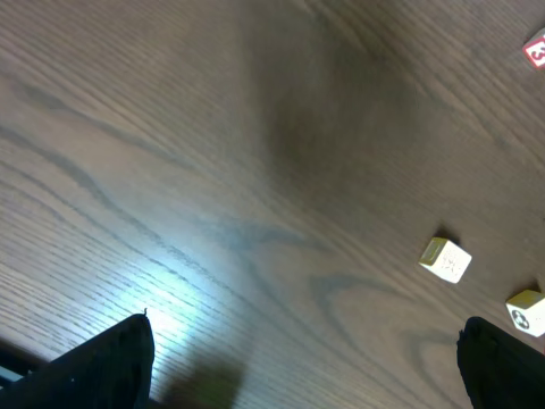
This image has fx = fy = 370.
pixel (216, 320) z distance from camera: 336 mm.
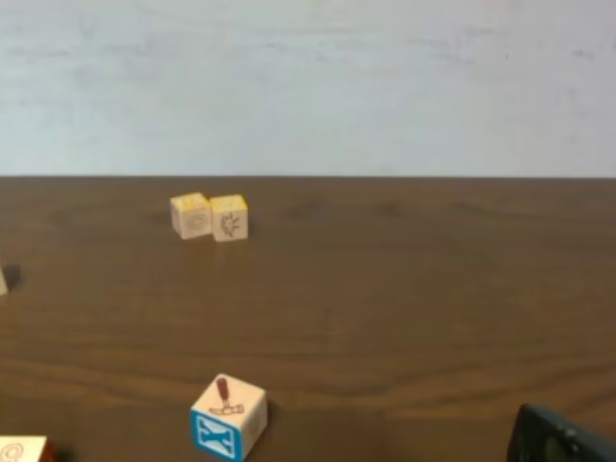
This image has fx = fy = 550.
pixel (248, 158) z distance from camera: 588 mm.
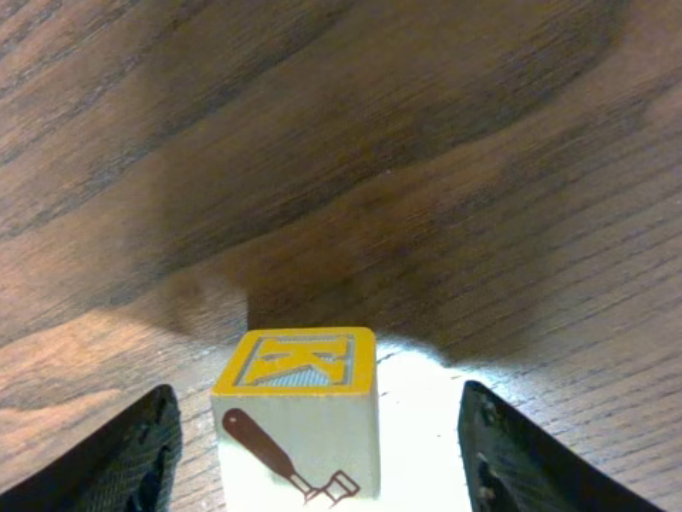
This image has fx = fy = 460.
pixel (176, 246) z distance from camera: 107 mm.
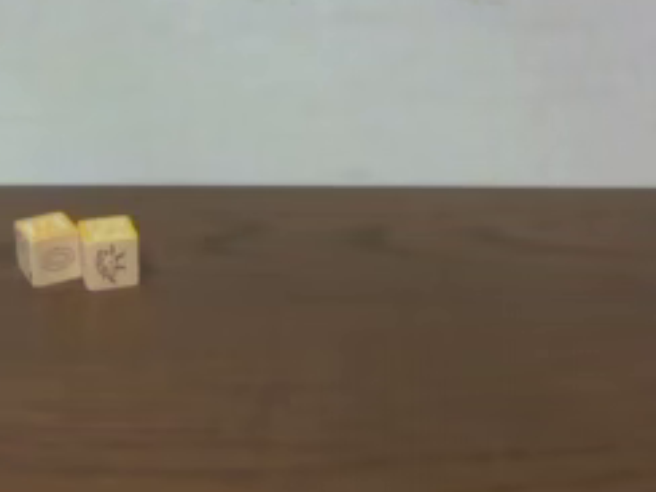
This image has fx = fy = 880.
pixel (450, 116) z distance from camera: 594 mm.
